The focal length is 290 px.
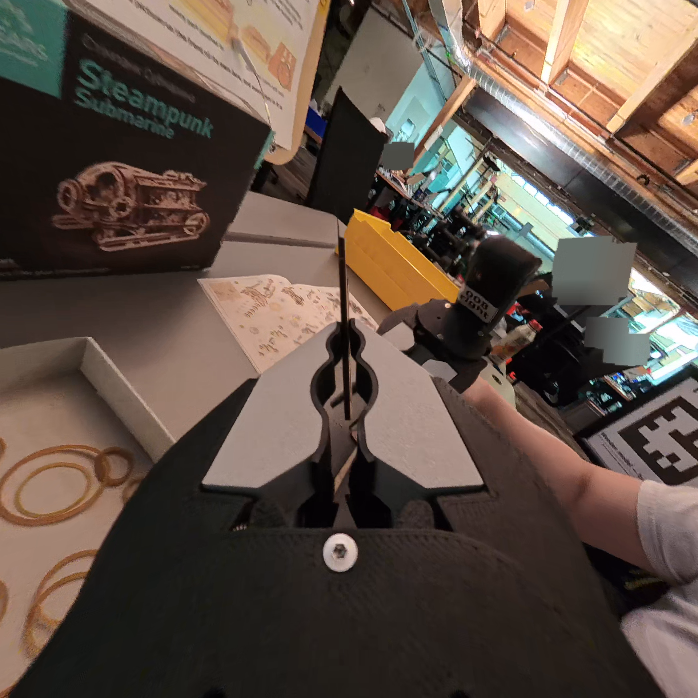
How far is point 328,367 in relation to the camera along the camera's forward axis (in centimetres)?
10.2

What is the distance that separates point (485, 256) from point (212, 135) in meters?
0.231

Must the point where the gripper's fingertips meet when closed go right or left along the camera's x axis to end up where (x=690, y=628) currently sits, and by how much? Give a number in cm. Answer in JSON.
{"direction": "right", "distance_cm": 31.1}

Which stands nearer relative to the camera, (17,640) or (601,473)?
(17,640)

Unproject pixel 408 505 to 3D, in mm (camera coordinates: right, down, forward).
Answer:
(12, 32, 60)

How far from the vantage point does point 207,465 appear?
0.226 feet

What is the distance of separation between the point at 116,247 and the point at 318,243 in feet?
1.528

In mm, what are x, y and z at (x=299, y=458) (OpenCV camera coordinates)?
(-12, 26, 70)

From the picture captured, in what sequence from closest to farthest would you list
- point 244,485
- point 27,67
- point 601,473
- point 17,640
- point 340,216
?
point 244,485
point 17,640
point 27,67
point 601,473
point 340,216

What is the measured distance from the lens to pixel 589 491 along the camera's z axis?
376 millimetres

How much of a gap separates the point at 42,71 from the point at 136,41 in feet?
0.183

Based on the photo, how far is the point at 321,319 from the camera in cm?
43.1

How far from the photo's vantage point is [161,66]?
0.578 feet

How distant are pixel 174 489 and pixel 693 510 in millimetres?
496

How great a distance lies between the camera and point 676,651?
10.24 inches

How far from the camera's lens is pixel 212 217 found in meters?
0.294

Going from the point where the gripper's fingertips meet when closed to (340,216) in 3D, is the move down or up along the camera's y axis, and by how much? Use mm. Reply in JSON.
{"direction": "up", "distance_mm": 539}

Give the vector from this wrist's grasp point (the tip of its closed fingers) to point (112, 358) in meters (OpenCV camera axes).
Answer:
(-0.173, 0.022, 0.062)

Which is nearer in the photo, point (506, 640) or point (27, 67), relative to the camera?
point (506, 640)

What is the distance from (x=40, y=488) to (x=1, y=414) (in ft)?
0.156

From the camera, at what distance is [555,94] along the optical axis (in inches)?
172.77

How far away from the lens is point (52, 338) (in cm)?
20.0

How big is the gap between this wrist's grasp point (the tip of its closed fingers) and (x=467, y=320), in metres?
0.173

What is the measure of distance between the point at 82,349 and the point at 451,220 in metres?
1.340

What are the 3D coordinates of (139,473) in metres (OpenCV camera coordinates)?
(-0.127, 0.075, 0.177)

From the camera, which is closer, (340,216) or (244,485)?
(244,485)

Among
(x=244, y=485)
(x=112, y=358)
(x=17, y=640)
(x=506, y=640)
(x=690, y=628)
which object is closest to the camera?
(x=506, y=640)
